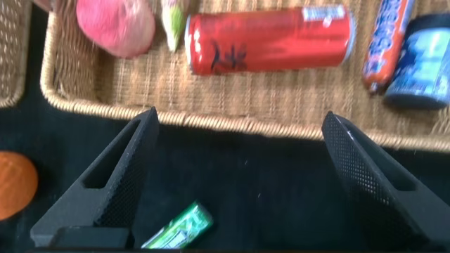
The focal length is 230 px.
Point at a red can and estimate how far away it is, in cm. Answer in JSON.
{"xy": [271, 39], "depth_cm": 20.7}
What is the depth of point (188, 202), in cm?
25.8
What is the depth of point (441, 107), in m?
0.209
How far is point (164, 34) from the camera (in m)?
0.262
